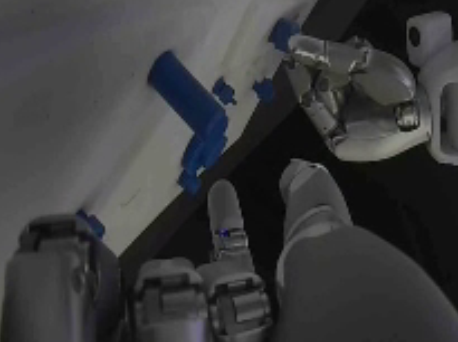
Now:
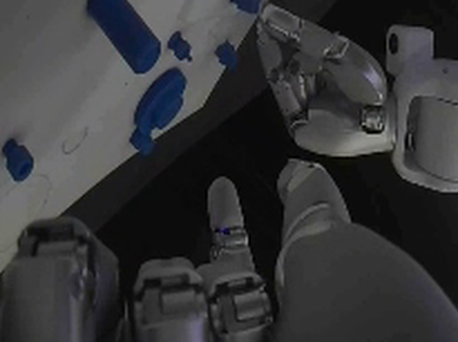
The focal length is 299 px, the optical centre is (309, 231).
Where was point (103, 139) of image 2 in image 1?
[155, 186]
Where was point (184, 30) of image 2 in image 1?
[226, 75]
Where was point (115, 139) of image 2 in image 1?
[164, 184]
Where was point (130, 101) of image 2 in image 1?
[179, 148]
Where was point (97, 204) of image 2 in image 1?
[147, 243]
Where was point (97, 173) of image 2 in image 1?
[147, 217]
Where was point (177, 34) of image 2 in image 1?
[221, 80]
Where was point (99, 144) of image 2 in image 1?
[151, 191]
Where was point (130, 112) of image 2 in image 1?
[178, 158]
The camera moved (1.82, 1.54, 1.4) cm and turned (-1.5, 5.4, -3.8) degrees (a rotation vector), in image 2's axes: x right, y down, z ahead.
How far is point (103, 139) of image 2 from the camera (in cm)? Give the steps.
In image 1: (155, 186)
Lens distortion: too large to triangulate
Depth by eye ≈ 22.1 cm
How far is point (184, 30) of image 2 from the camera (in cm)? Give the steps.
In image 1: (226, 75)
Lens distortion: too large to triangulate
Depth by eye ≈ 21.9 cm
